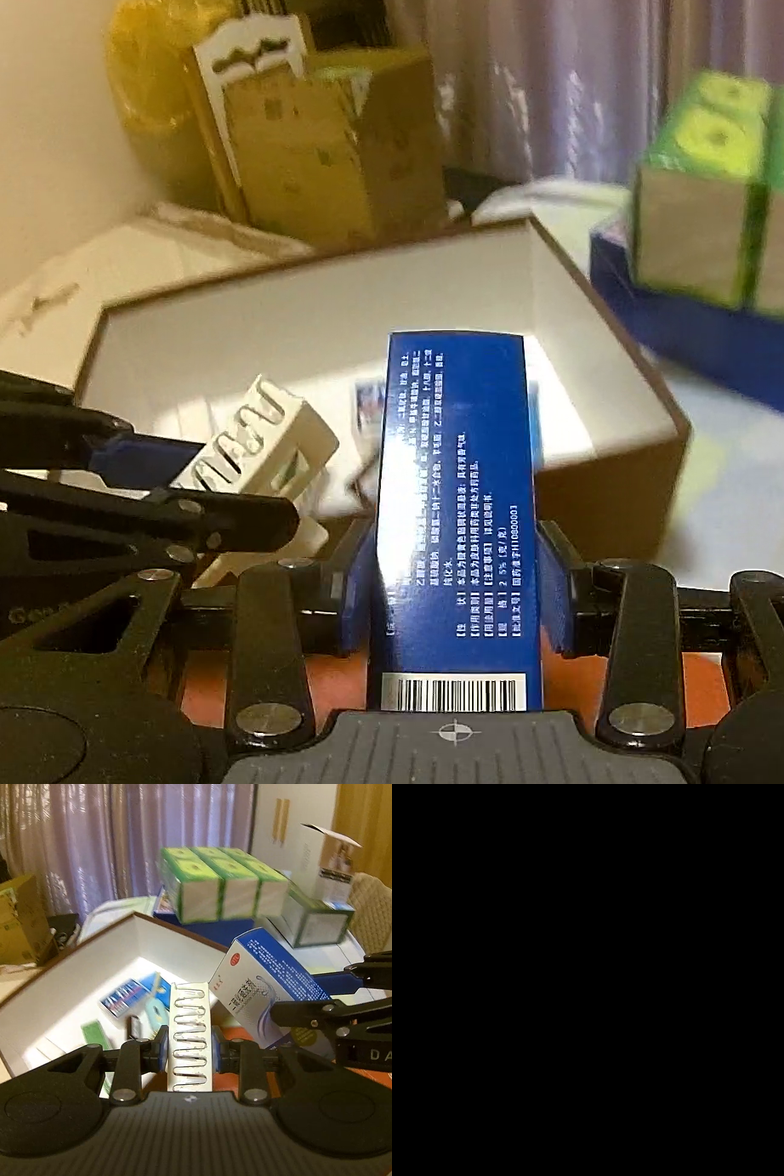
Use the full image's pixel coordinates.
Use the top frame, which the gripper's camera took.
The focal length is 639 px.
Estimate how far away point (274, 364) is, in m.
0.499
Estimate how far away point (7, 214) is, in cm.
124.9
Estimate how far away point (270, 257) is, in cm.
125.6
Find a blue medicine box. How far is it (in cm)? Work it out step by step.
Position in the image: (451, 502)
Edge pixels: (376, 521), (536, 521)
Size in the image = 536 - 376 = 160 px
Real size: about 3.3 cm
Depth = focal length * real size / size in the image = 639 * 3.3 / 160 = 13.2 cm
